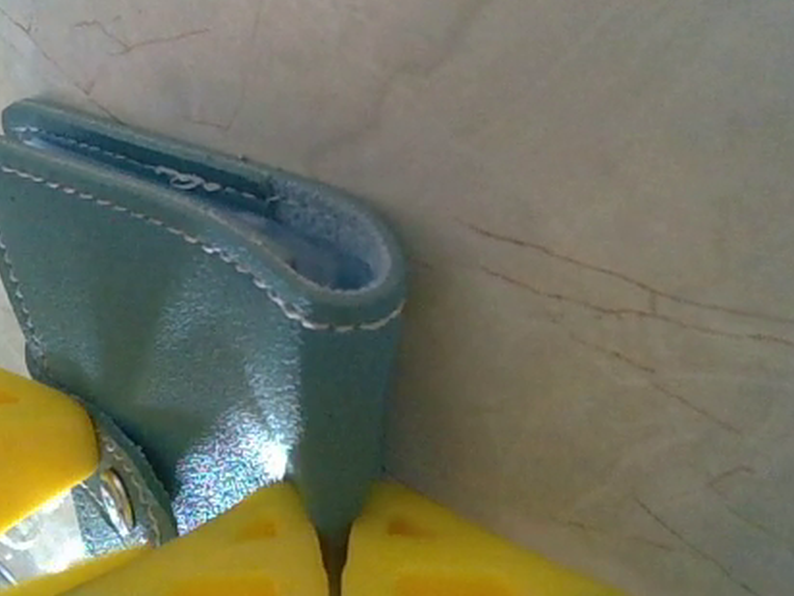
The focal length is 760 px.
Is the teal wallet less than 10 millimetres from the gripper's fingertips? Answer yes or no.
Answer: No
